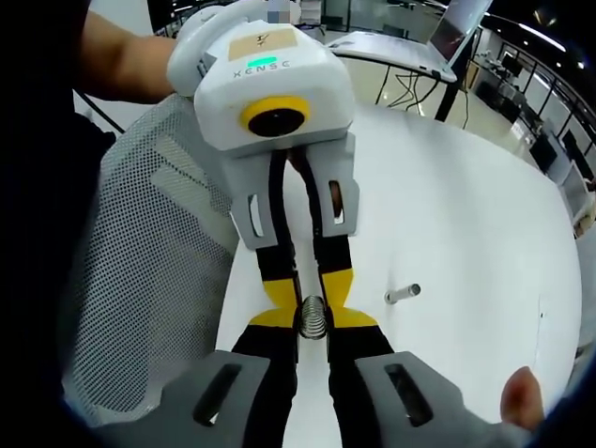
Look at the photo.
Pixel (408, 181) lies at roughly 27.2 centimetres from the camera.
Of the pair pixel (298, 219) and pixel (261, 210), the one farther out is pixel (298, 219).
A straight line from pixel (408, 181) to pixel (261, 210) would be 25.3 centimetres long.
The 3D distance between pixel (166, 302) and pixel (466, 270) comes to 38.6 centimetres.
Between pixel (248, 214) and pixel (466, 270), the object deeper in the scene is pixel (466, 270).
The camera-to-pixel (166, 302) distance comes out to 18.0 centimetres.
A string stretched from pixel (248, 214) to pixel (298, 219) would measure 13.4 centimetres.
